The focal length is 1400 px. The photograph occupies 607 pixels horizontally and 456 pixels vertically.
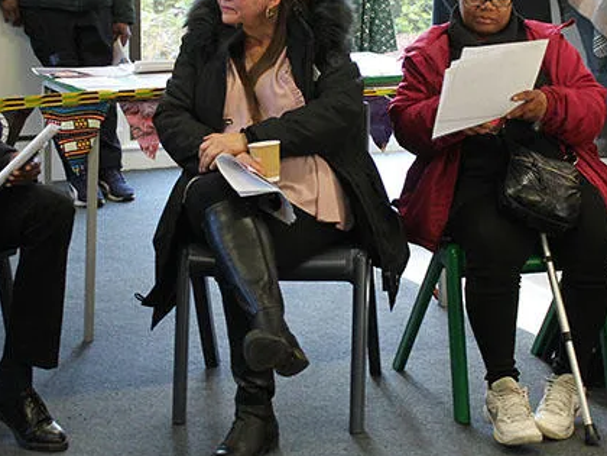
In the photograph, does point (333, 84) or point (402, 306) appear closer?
point (333, 84)

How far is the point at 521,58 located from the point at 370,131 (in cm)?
105

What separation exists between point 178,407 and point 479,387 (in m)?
0.77

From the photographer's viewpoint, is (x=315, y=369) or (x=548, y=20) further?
(x=548, y=20)

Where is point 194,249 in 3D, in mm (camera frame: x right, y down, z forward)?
(-240, 48, 3083)

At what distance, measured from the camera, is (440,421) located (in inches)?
128

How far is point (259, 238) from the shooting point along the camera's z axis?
2.97 metres

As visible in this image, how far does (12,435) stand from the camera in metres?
3.10

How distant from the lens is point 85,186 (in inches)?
156

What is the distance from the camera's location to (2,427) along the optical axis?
314cm

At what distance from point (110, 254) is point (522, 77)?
1989 millimetres

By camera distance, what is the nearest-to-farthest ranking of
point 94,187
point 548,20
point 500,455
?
1. point 500,455
2. point 94,187
3. point 548,20

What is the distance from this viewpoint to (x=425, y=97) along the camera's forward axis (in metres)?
3.35

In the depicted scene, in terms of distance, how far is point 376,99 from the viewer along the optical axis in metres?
4.04

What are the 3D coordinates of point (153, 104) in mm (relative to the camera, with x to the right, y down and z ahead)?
(-409, -336, 3828)

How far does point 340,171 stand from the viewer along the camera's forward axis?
316 cm

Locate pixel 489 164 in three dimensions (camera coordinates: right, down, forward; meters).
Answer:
(0.43, -0.15, 3.29)

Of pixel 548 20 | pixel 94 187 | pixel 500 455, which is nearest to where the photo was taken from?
pixel 500 455

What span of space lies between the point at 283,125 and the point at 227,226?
0.29 metres

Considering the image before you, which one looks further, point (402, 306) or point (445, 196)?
point (402, 306)

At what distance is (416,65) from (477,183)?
32 cm

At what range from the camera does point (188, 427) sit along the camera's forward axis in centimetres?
319

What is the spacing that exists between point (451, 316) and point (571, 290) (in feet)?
0.93
